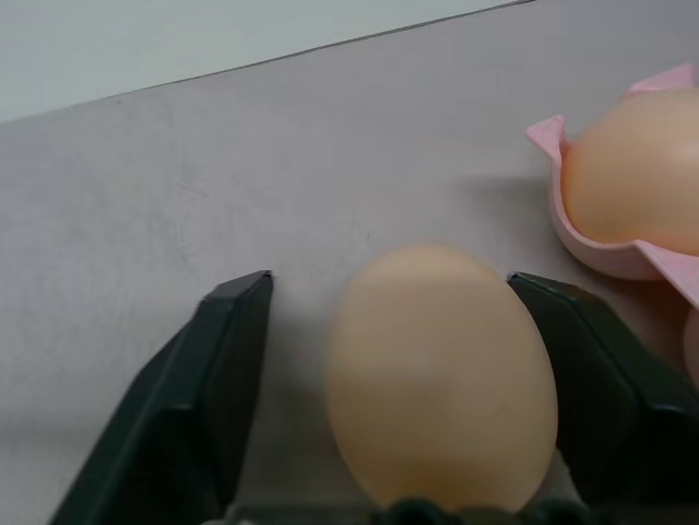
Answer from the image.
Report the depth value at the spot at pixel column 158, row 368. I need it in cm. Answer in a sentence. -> The distance between the lens and the spot at pixel column 158, row 368 is 6.6 centimeters.
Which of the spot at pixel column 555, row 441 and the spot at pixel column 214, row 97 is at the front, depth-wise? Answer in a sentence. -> Between the spot at pixel column 555, row 441 and the spot at pixel column 214, row 97, the one closer to the camera is the spot at pixel column 555, row 441.
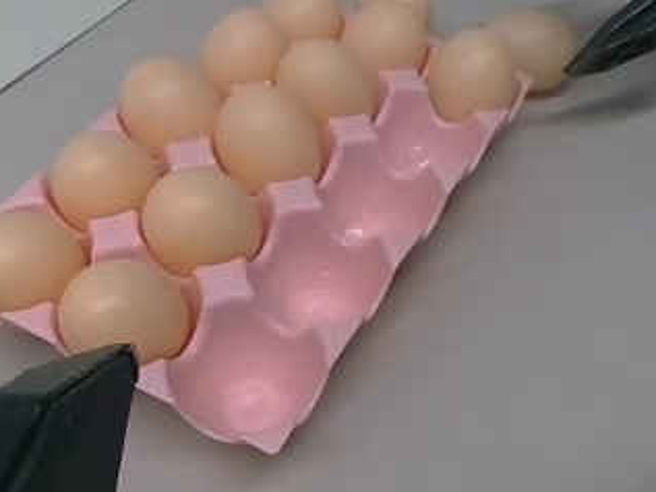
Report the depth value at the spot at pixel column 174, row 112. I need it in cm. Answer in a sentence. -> The distance between the lens and the spot at pixel column 174, row 112 is 31.4 centimeters.
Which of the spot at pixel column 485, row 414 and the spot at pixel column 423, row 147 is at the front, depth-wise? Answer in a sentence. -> Between the spot at pixel column 485, row 414 and the spot at pixel column 423, row 147, the one closer to the camera is the spot at pixel column 485, row 414.
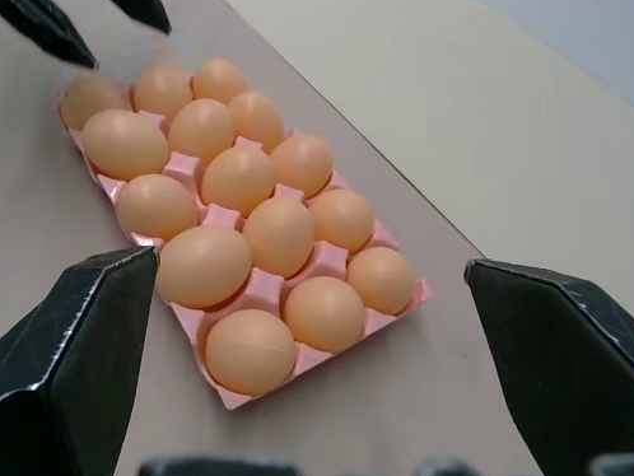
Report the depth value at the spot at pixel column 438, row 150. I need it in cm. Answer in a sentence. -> The distance between the lens and the spot at pixel column 438, row 150 is 43.0 centimeters.
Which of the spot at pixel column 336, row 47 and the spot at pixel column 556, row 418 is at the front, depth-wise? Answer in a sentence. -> Between the spot at pixel column 336, row 47 and the spot at pixel column 556, row 418, the one closer to the camera is the spot at pixel column 556, row 418.
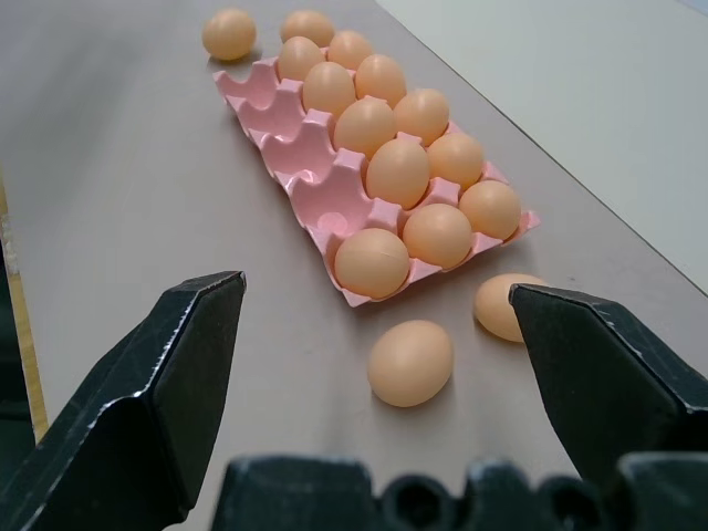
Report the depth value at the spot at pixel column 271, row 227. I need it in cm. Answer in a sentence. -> The distance between the lens and the spot at pixel column 271, row 227 is 29.0 centimeters.
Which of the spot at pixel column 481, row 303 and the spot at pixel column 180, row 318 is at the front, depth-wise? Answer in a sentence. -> Between the spot at pixel column 481, row 303 and the spot at pixel column 180, row 318, the one closer to the camera is the spot at pixel column 180, row 318.
